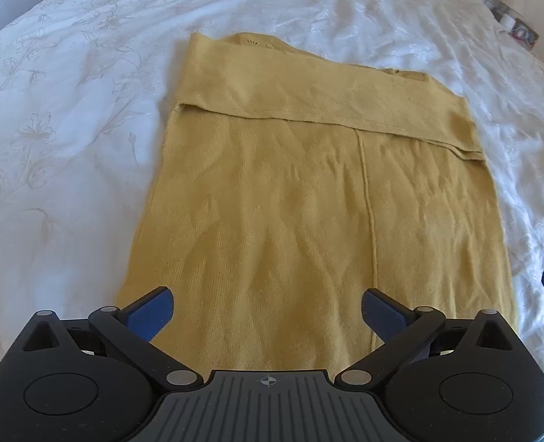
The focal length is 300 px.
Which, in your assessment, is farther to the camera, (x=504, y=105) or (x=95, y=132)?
(x=504, y=105)

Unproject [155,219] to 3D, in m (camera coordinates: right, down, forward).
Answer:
(-0.090, -0.001, 0.215)

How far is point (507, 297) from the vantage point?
22.7cm

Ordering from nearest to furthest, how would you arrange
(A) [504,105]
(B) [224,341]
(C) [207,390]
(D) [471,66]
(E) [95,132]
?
(C) [207,390] < (B) [224,341] < (E) [95,132] < (A) [504,105] < (D) [471,66]

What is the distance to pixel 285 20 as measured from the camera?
0.406 m

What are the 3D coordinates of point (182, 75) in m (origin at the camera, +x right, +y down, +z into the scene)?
(-0.105, -0.171, 0.307)

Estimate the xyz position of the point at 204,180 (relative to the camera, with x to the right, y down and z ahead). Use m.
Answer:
(-0.058, -0.035, 0.247)

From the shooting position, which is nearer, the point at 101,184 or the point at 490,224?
the point at 101,184

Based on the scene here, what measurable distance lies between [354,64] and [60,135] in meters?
0.394

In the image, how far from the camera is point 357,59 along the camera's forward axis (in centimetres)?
38.2

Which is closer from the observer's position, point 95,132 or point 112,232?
point 112,232

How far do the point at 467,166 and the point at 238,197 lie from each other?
295 mm

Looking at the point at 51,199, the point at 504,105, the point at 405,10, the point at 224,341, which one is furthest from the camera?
the point at 405,10

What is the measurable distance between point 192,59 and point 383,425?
378mm

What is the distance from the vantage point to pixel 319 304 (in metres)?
0.210

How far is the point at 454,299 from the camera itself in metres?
0.226

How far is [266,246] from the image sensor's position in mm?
227

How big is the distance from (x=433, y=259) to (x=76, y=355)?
26.7 cm

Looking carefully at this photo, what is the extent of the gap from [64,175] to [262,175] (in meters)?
0.192

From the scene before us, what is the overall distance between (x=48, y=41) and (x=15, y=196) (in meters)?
0.334

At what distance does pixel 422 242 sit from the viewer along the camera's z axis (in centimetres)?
24.4

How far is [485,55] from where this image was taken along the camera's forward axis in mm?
536

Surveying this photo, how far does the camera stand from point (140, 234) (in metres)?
0.206
